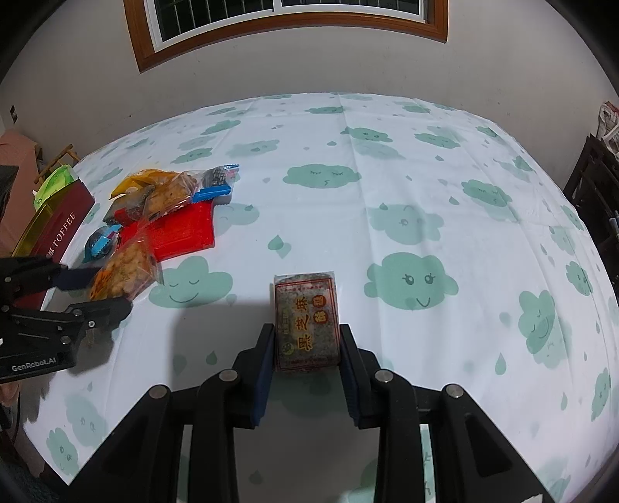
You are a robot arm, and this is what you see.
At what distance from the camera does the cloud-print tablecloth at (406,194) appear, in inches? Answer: I'd estimate 7.7 in.
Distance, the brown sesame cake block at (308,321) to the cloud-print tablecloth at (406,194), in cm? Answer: Approximately 15.5 cm.
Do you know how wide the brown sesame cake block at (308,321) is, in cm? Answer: About 3.0 cm.
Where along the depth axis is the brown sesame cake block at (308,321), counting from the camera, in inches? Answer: It's 4.3 in away.
